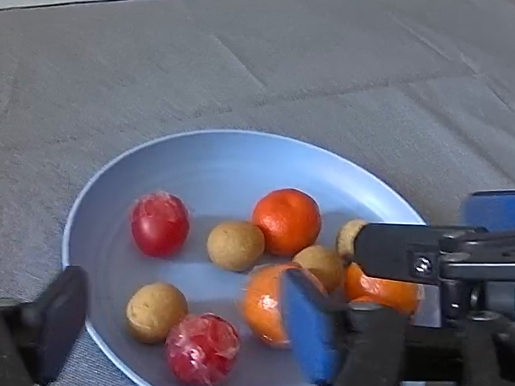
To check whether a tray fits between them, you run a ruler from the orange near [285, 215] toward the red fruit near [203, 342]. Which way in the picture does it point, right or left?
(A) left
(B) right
(A)
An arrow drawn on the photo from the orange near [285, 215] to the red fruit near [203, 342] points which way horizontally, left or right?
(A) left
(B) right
(A)
